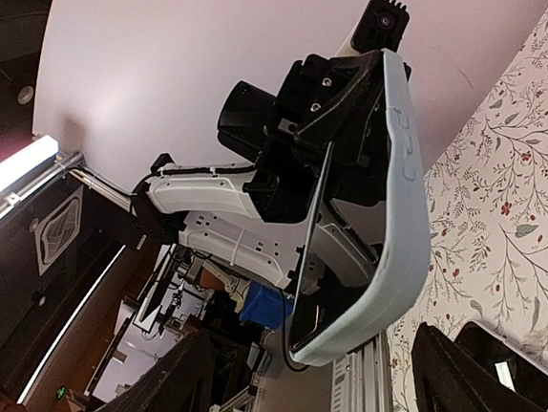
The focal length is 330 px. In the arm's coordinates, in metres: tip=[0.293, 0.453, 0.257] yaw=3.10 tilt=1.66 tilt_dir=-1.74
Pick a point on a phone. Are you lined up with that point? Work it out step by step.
Phone: at (516, 371)
Spot straight below the gripper: (317, 350)
Error right in the image ≈ -0.025 m (as if seen from straight overhead; perspective puts the point's pixel right of the landing spot)
Error up in the image ≈ 0.083 m (as if seen from straight overhead; perspective puts the point's pixel below the landing spot)
Image right, in the arm's axes = (cos(yaw), sin(yaw)) = (cos(3.10), sin(3.10)) = (-0.999, 0.042)
Image up, in the arm's axes = (-sin(yaw), cos(yaw)) = (-0.042, -0.999)
Move = error right * image right + error up * image up = -0.025 * (-0.999, 0.042) + 0.083 * (-0.042, -0.999) = (0.021, -0.084) m
Target = tip + move = (0.293, 0.453) + (0.021, -0.084) = (0.314, 0.369) m
Distance to move = sqrt(0.021^2 + (-0.084)^2) = 0.087 m
Lined up (within 0.02 m)? 0.087 >= 0.02, so no
